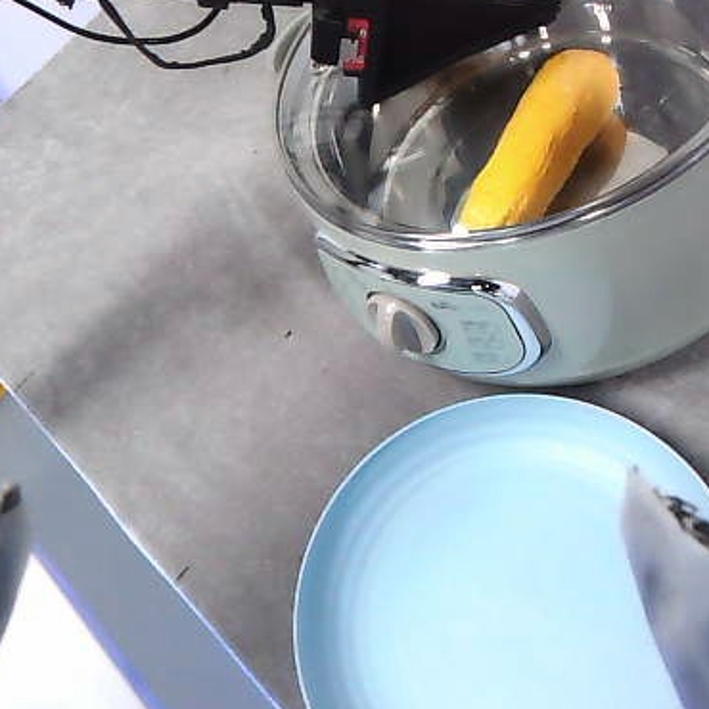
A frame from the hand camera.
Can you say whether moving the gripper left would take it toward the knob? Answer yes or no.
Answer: No.
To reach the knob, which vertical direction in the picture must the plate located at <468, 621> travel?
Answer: Up.
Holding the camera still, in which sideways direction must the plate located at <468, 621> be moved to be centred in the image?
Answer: Left.
